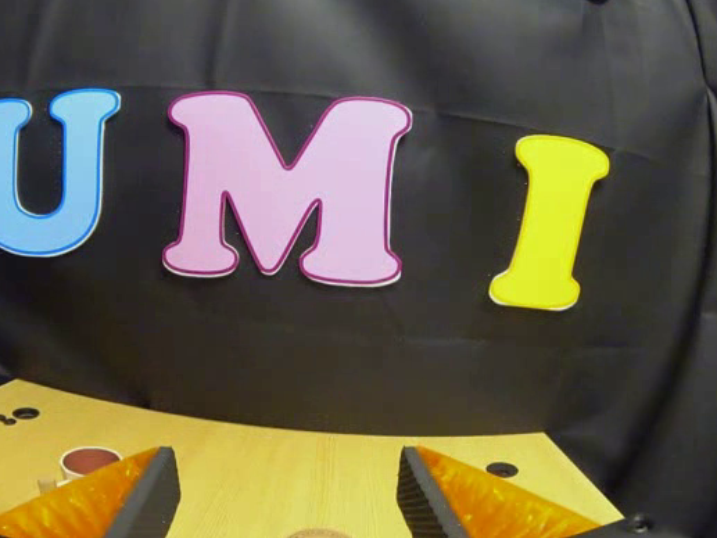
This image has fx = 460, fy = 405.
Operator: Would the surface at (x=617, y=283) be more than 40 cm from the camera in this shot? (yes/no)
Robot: yes
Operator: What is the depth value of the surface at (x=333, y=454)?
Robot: 68.0 cm
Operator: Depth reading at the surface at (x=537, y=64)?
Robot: 60.6 cm
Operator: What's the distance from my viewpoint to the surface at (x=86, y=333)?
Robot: 67.9 cm
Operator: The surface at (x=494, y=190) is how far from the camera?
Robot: 64.9 cm
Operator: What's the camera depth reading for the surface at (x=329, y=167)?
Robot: 62.5 cm
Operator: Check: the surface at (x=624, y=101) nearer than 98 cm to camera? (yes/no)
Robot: yes
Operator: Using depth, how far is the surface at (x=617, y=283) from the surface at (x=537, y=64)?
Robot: 42.9 cm
